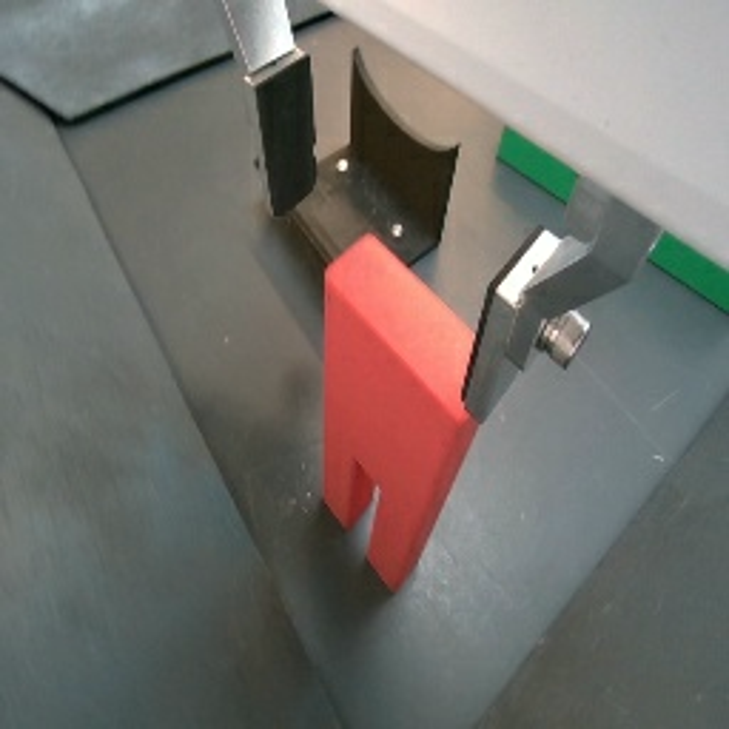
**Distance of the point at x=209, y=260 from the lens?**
The range from the camera to the point at x=209, y=260 is 36.1 centimetres.

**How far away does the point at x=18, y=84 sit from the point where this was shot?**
The photo places the point at x=18, y=84 at a depth of 40.3 centimetres.

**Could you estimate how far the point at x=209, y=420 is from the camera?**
The estimated depth of the point at x=209, y=420 from the camera is 30.1 centimetres.

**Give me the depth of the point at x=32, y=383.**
The depth of the point at x=32, y=383 is 22.7 centimetres.

